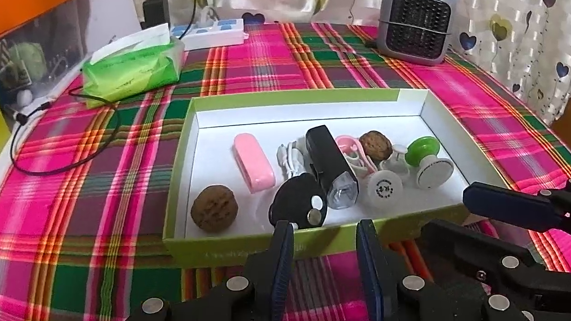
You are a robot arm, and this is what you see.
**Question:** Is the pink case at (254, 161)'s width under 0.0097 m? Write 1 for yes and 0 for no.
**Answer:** 0

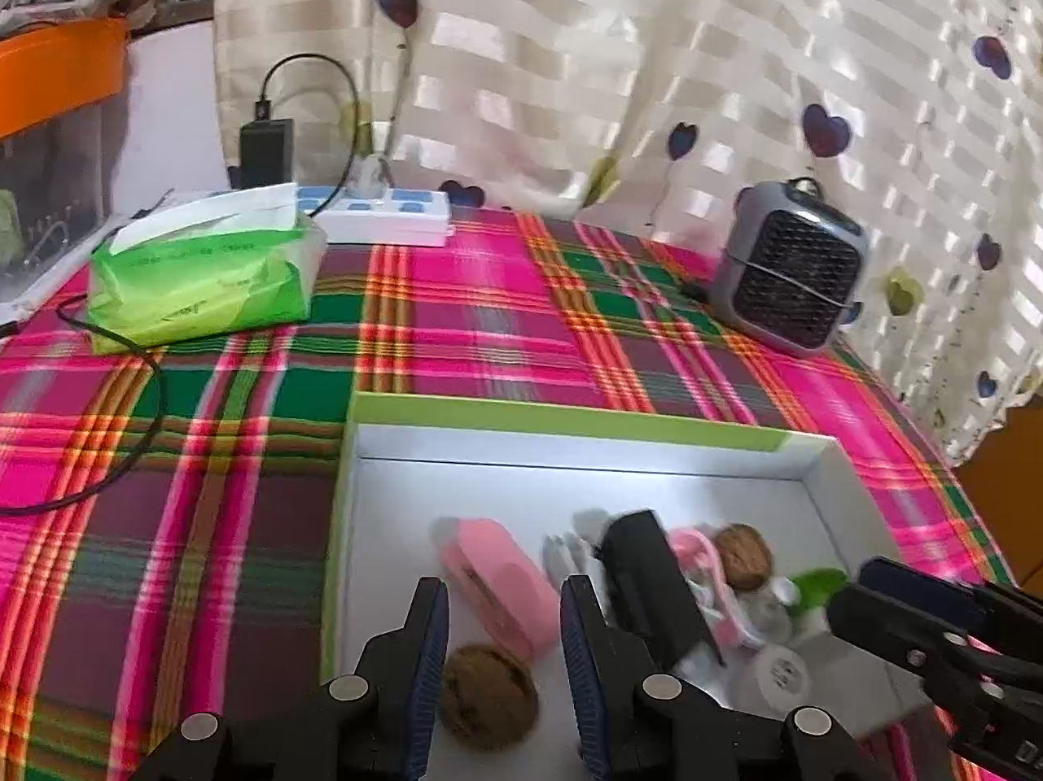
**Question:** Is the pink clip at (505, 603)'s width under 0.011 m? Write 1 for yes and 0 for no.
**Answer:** 0

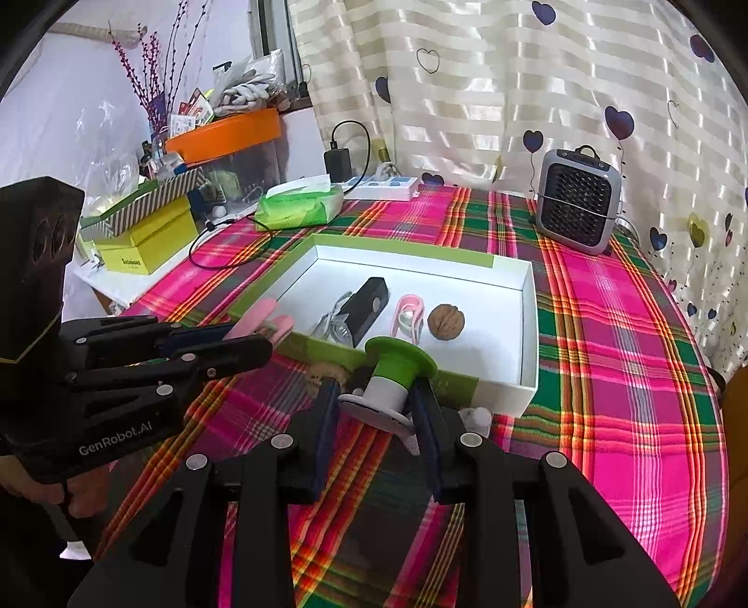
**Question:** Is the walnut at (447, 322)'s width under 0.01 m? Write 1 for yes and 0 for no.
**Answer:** 0

